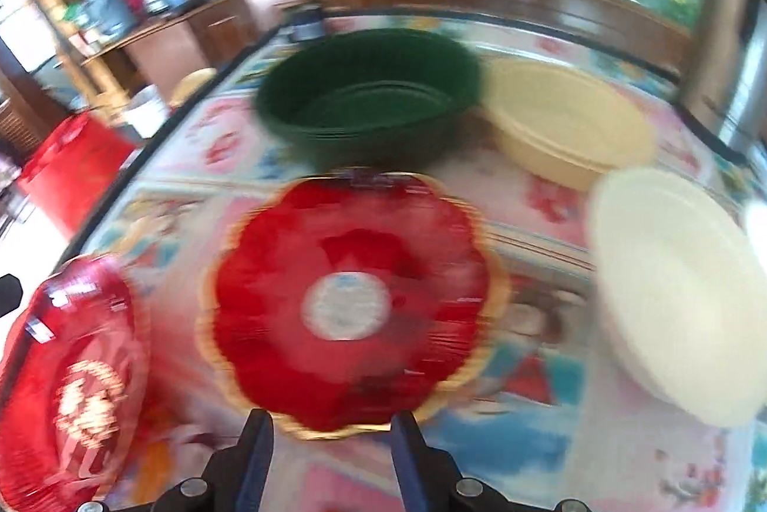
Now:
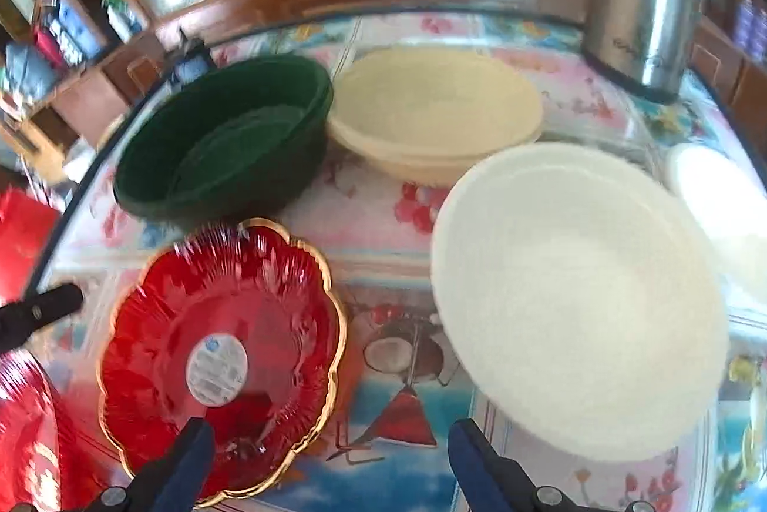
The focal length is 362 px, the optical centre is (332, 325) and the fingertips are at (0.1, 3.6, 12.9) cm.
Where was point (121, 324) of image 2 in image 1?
[244, 243]
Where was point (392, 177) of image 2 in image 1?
[522, 168]
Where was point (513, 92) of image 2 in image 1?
[628, 120]
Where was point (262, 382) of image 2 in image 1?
[401, 324]
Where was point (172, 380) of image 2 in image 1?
[293, 308]
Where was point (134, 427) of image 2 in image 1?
[247, 348]
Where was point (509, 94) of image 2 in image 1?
[625, 121]
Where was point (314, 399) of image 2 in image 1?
[461, 346]
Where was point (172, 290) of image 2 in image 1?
[307, 220]
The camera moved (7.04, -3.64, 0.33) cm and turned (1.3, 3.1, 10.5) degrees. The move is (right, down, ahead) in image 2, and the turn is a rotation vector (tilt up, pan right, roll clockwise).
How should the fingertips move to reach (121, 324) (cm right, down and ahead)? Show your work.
Same point in image 1: (244, 243)
Lens distortion: too large to triangulate
Depth by eye ≈ 20.9 cm
Right of the camera ≈ -13.8 cm
Down from the camera ≈ -0.1 cm
From the fingertips = (right, down, depth) - fingertips = (-13.8, -0.1, 20.9) - (0.1, 3.6, 12.9) = (-13.9, -3.7, 8.0) cm
Is that point where the fingertips would close? no
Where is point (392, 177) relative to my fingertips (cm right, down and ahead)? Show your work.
Same point in image 1: (522, 168)
Lens distortion: too large to triangulate
Depth by eye ≈ 25.2 cm
Right of the camera ≈ 4.5 cm
Down from the camera ≈ -11.0 cm
From the fingertips = (right, down, depth) - fingertips = (4.5, -11.0, 25.2) - (0.1, 3.6, 12.9) = (4.4, -14.6, 12.3) cm
Is that point where the fingertips would close? no
